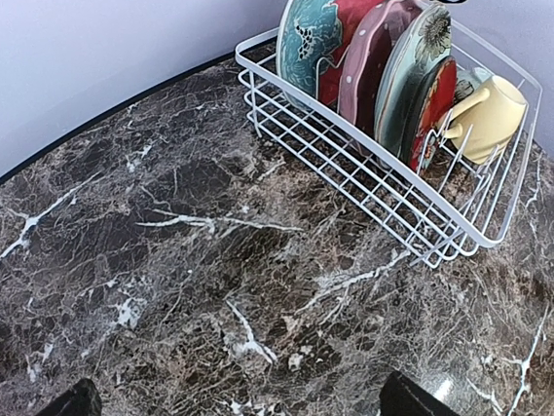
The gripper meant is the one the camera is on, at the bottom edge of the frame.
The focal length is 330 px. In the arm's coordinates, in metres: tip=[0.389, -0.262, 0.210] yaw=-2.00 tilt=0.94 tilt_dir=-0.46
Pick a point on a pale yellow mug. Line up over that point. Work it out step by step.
Pale yellow mug: pixel (494, 108)
Where the gripper would land: (230, 398)
Error right in the image ≈ 0.310 m
Error up in the image ≈ 0.264 m
Image right, in the arm's axes = (cos(yaw), sin(yaw)) = (cos(-2.00), sin(-2.00)) = (-0.416, -0.909)
Image up, in the arm's axes = (-sin(yaw), cos(yaw)) = (0.909, -0.416)
Move = error right * image right + error up * image up = 0.310 * (-0.416, -0.909) + 0.264 * (0.909, -0.416) = (0.111, -0.392) m
Target = tip + move = (0.389, -0.262) + (0.111, -0.392) = (0.500, -0.654) m
Distance to move = sqrt(0.111^2 + (-0.392)^2) = 0.407 m
Lined up to begin with (within 0.02 m)? 0.407 >= 0.02, so no
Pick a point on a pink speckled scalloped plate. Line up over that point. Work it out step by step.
Pink speckled scalloped plate: pixel (386, 21)
Where the gripper would land: (230, 398)
Error right in the image ≈ 0.140 m
Error up in the image ≈ 0.284 m
Image right, in the arm's axes = (cos(yaw), sin(yaw)) = (cos(-2.00), sin(-2.00)) = (-0.416, -0.909)
Image up, in the arm's axes = (-sin(yaw), cos(yaw)) = (0.909, -0.416)
Move = error right * image right + error up * image up = 0.140 * (-0.416, -0.909) + 0.284 * (0.909, -0.416) = (0.200, -0.245) m
Target = tip + move = (0.389, -0.262) + (0.200, -0.245) = (0.589, -0.507) m
Distance to move = sqrt(0.200^2 + (-0.245)^2) = 0.316 m
Lined up to begin with (within 0.02 m)? 0.316 >= 0.02, so no
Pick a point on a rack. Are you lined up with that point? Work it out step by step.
Rack: pixel (449, 210)
Where the gripper would land: (230, 398)
Error right in the image ≈ 0.168 m
Error up in the image ≈ 0.119 m
Image right, in the arm's axes = (cos(yaw), sin(yaw)) = (cos(-2.00), sin(-2.00)) = (-0.416, -0.909)
Image up, in the arm's axes = (-sin(yaw), cos(yaw)) = (0.909, -0.416)
Move = error right * image right + error up * image up = 0.168 * (-0.416, -0.909) + 0.119 * (0.909, -0.416) = (0.038, -0.202) m
Target = tip + move = (0.389, -0.262) + (0.038, -0.202) = (0.427, -0.464) m
Distance to move = sqrt(0.038^2 + (-0.202)^2) = 0.206 m
Lined up (within 0.02 m)? 0.206 >= 0.02, so no
